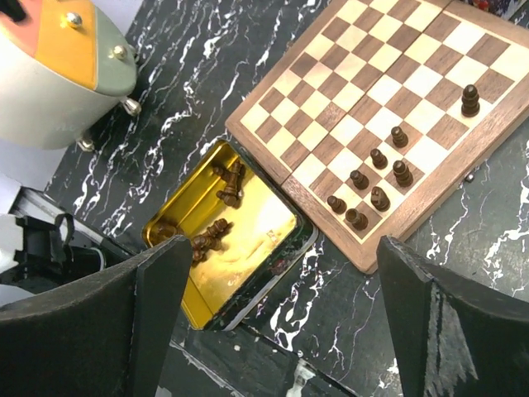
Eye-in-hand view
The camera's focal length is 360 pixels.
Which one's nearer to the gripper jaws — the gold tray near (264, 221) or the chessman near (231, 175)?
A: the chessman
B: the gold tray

B

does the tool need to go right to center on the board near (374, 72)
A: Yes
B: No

A

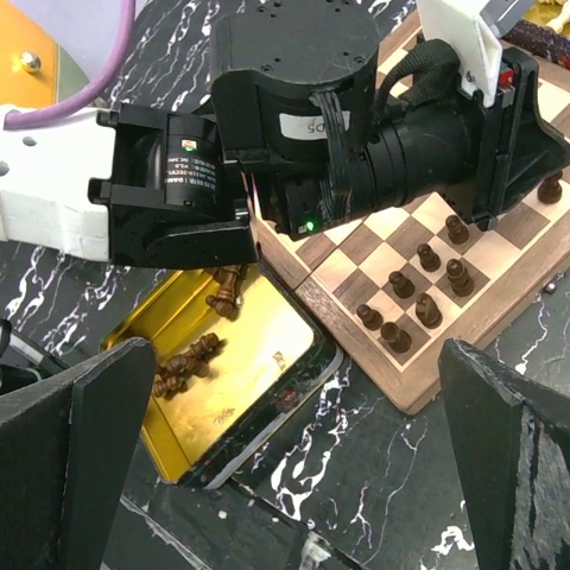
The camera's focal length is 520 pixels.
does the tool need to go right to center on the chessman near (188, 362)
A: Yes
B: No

B

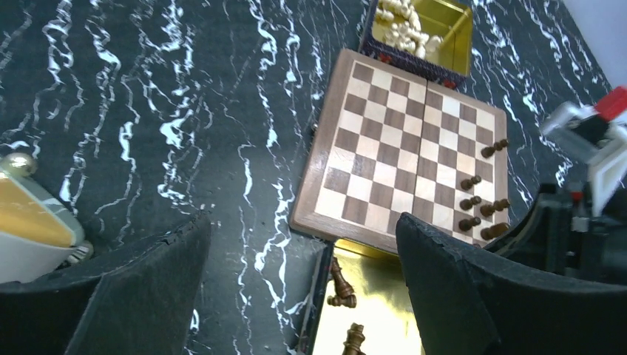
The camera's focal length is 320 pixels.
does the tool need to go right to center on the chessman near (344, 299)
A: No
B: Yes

B

